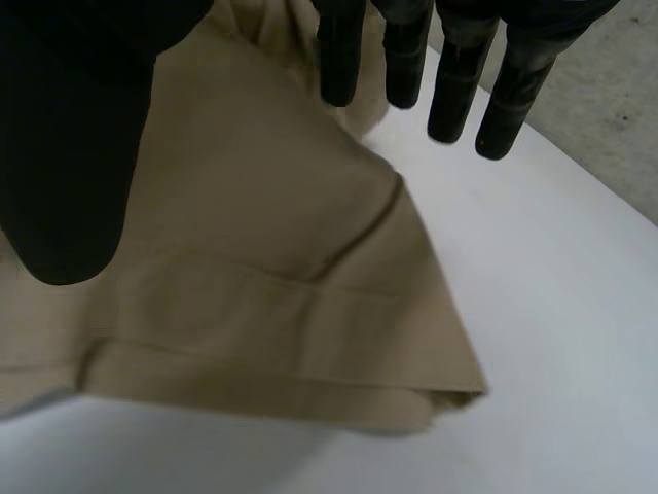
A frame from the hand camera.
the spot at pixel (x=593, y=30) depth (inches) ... 21
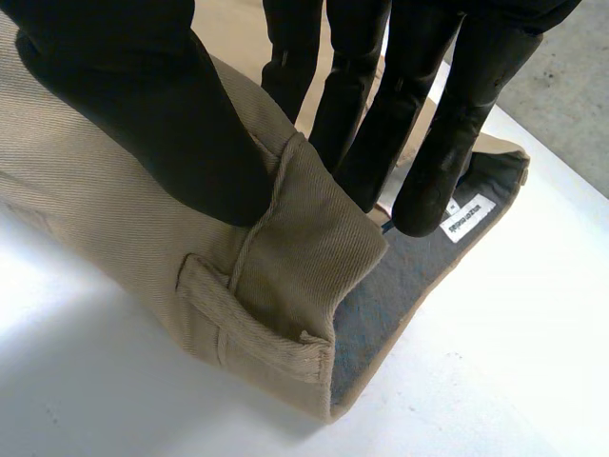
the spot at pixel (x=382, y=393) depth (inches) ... 6
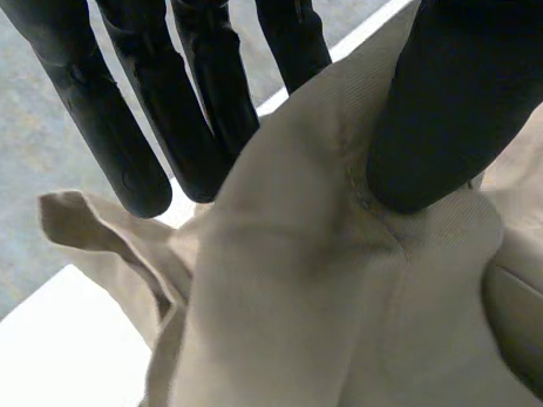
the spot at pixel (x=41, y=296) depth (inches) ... 27
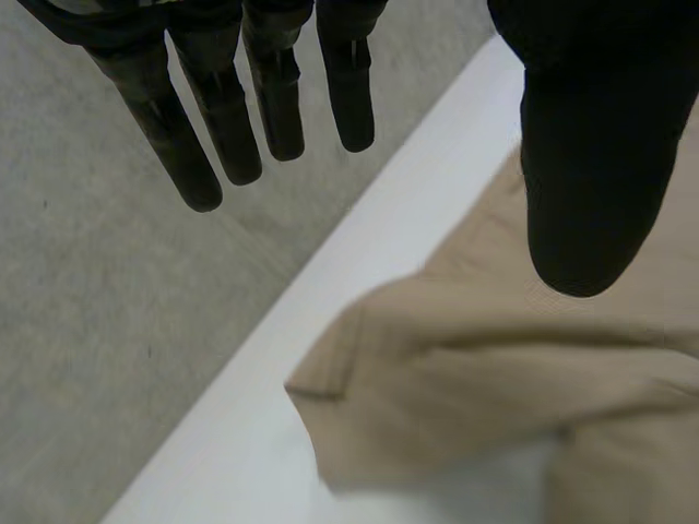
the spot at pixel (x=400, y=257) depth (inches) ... 22
